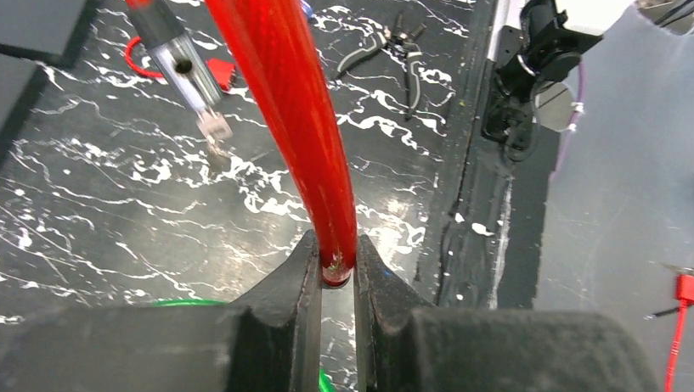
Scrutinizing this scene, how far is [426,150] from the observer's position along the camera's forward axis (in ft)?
1.600

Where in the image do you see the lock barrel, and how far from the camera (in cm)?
(173, 53), 19.4 cm

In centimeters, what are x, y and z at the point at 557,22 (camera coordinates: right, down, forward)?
(22.4, -18.5, 38.7)

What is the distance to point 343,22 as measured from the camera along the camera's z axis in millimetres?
526

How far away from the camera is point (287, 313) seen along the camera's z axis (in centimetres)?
6.9

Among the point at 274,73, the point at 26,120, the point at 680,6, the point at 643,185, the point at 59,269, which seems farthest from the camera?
the point at 680,6

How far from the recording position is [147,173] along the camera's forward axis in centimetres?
41.8

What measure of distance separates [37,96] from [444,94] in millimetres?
508

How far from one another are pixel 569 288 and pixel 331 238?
463 mm

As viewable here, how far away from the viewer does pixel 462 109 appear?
51.7cm

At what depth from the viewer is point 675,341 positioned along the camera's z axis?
46.2cm

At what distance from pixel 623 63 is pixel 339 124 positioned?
0.487 metres

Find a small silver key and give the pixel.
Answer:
(212,124)

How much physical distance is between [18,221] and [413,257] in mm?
435

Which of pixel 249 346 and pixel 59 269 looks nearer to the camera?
pixel 249 346

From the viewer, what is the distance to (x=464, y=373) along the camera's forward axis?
0.099 ft

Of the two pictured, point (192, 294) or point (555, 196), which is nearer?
point (192, 294)

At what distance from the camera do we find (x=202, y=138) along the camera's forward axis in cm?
44.1

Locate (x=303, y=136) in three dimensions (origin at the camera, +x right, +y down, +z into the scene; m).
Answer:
(-0.010, -0.014, 0.086)
